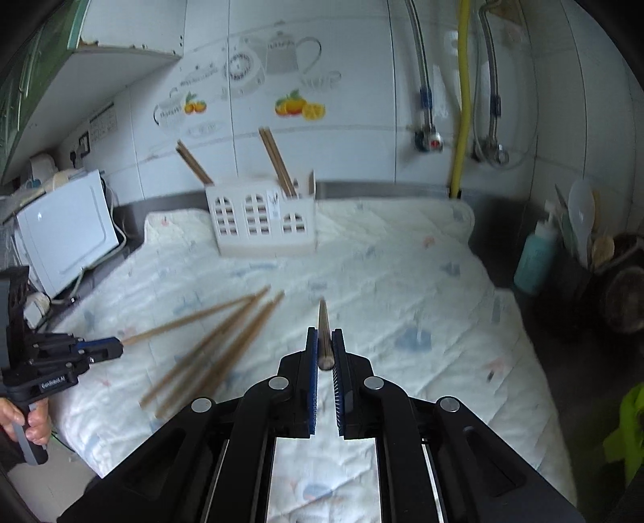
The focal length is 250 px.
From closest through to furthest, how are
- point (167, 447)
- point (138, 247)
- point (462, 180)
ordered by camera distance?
point (167, 447) < point (462, 180) < point (138, 247)

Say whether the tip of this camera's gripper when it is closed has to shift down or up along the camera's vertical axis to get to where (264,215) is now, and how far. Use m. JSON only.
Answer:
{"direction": "up", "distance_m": 0.135}

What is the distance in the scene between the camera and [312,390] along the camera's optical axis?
0.078 metres

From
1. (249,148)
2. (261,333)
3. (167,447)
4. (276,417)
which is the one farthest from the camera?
(249,148)

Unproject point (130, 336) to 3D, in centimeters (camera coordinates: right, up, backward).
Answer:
(-27.0, -9.0, -26.7)

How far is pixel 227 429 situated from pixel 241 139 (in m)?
0.525

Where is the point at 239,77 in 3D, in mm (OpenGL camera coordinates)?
(-167, 403, -369)

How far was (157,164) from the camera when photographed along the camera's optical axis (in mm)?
497

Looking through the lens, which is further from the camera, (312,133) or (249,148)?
(249,148)

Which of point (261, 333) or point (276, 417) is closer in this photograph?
point (276, 417)

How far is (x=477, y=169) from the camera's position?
391 millimetres

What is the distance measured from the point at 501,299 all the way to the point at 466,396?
0.542ft

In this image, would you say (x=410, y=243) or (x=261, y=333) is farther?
(x=410, y=243)

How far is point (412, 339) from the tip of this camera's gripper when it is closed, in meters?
0.168

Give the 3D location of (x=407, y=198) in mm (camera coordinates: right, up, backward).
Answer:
(165, 143, -435)

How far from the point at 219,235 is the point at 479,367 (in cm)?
45.7

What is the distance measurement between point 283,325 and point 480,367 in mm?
234

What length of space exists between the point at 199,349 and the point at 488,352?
0.335 meters

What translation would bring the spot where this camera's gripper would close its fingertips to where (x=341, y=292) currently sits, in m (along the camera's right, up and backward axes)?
(0.027, 0.010, -0.214)

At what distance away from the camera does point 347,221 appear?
1.545 ft

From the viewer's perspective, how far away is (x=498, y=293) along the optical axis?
0.944 feet

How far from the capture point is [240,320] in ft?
0.986

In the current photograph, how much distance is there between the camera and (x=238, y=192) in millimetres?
382

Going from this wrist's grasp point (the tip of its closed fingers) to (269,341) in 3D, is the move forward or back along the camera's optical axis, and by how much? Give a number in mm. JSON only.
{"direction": "forward", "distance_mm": 141}

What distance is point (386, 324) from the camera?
0.285 meters

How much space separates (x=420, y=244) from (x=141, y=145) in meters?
0.734

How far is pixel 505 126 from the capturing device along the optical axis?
320 millimetres
